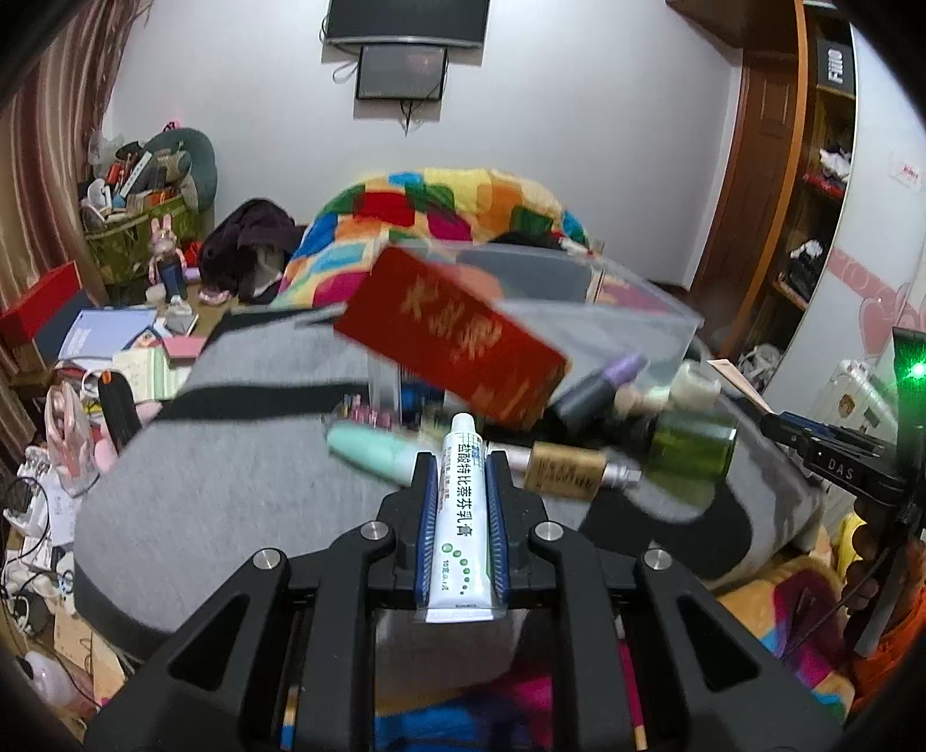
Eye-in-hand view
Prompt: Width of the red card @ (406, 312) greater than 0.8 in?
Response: yes

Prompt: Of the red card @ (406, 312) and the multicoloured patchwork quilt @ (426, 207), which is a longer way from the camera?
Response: multicoloured patchwork quilt

